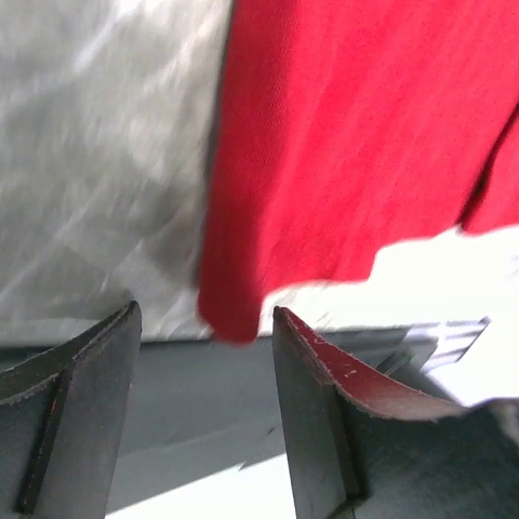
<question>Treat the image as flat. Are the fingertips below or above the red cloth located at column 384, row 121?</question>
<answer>below</answer>
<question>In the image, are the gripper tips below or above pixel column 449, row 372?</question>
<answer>above</answer>
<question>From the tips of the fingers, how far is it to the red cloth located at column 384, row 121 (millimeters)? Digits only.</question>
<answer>102</answer>
